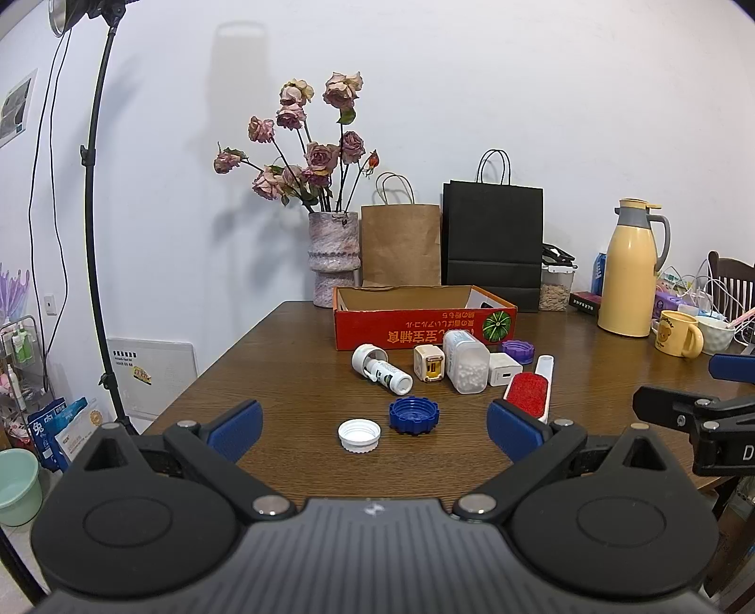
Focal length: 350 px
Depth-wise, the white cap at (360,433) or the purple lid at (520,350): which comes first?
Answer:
The white cap.
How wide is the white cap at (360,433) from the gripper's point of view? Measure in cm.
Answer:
~4.0 centimeters.
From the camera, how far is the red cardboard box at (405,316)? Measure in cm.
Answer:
~58.4 centimeters.
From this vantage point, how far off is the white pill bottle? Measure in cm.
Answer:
~43.3 centimeters.
